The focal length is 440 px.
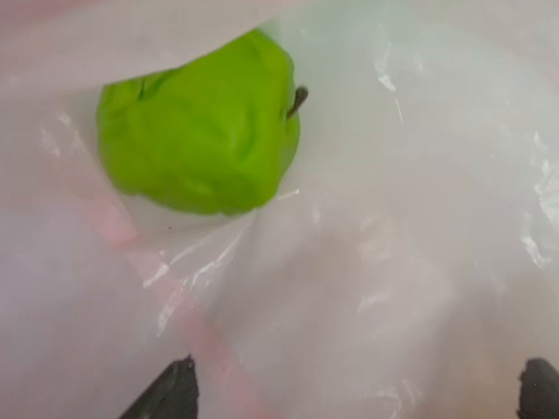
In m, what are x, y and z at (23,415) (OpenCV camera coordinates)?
(-0.082, 0.062, 0.178)

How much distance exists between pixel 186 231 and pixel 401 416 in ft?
0.352

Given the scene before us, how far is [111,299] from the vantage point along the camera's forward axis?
7.33 inches

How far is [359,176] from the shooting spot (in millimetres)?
196

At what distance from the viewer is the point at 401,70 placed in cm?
20.7

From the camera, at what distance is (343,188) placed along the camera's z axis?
195 mm

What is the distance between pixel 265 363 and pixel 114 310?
59 millimetres

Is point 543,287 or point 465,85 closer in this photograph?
point 543,287

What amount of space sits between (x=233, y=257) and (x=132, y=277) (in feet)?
0.124

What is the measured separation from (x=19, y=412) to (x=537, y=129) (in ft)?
0.777

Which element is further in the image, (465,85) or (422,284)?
(465,85)

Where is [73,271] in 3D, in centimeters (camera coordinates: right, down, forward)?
(-7.5, 2.0, 18.9)

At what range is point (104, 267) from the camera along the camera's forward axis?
189 millimetres

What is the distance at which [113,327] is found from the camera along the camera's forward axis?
0.603ft

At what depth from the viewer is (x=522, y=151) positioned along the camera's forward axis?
0.649 feet

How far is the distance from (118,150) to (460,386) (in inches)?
6.17

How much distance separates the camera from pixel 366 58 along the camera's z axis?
208 mm

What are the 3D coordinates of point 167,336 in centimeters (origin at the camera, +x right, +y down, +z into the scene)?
(-3.9, 4.2, 18.3)

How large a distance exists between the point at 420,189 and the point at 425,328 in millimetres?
55

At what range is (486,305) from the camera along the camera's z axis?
182 mm
